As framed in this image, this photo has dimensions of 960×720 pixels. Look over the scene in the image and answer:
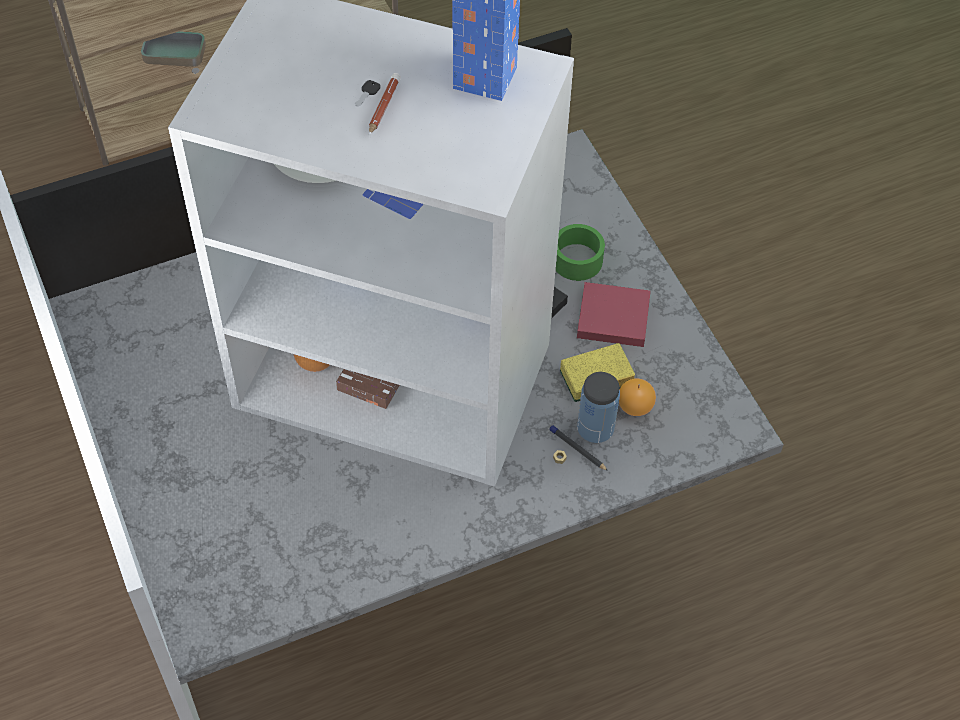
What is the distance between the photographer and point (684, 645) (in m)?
3.296

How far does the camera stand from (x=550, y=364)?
2.625 m

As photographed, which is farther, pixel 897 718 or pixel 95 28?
pixel 95 28

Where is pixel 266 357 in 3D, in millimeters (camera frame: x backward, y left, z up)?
(-2606, 367, 4)

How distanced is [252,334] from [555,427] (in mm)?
536

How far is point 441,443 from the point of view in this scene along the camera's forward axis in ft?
8.243

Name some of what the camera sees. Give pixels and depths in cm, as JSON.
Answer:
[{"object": "key", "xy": [368, 91], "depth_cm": 203.8}, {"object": "jar", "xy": [598, 407], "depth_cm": 244.2}]

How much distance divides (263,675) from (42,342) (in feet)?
3.483

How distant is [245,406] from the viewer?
8.363ft

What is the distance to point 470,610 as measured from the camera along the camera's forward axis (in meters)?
3.336

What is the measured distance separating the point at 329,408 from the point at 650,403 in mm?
539

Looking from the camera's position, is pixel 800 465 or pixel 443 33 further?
pixel 800 465

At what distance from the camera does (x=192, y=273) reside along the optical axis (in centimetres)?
272.8

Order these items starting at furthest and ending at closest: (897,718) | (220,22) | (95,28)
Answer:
(220,22) → (95,28) → (897,718)

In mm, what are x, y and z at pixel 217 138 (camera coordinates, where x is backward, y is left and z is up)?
(-1991, 345, 291)

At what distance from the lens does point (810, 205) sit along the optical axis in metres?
4.009

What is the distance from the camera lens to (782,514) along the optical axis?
3.482 metres

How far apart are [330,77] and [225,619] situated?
2.819ft
